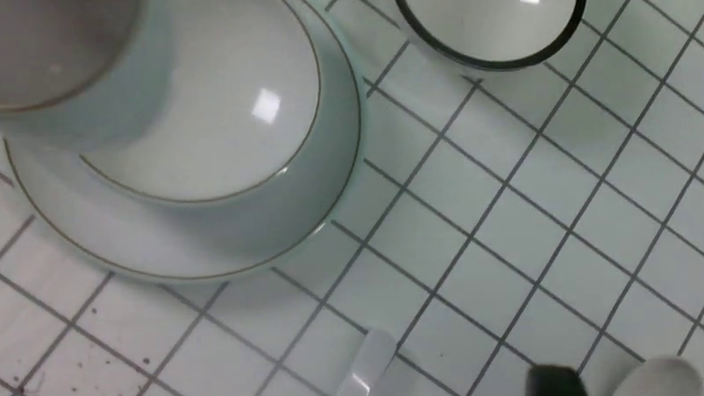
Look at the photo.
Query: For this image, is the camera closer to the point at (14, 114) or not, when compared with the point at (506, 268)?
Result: yes
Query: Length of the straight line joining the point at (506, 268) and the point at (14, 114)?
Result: ~267 mm
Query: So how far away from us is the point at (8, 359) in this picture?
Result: That's 410 mm.
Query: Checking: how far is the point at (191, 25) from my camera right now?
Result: 413 mm from the camera.
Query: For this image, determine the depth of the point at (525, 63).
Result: 424 mm or so.
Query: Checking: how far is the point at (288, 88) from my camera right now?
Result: Roughly 406 mm.
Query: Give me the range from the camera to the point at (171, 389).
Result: Around 416 mm.
